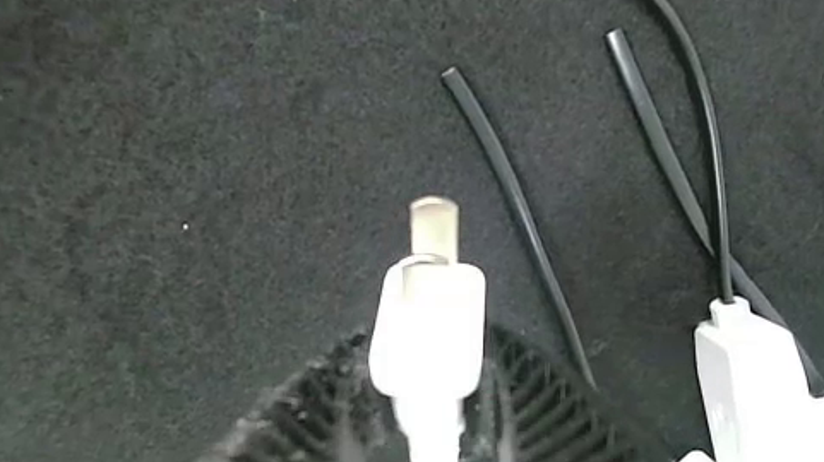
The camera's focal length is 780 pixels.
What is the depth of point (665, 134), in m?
0.212
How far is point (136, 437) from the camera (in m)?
0.202
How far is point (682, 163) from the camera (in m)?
0.216
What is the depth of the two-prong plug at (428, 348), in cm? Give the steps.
Real size ≈ 1.7 cm
Endpoints: (372, 340), (481, 356)
Apparent size = sqrt((481 - 372)^2 + (356 - 340)^2) = 110 px
Depth = focal length * real size / apparent size = 780 * 1.7 / 110 = 12.1 cm
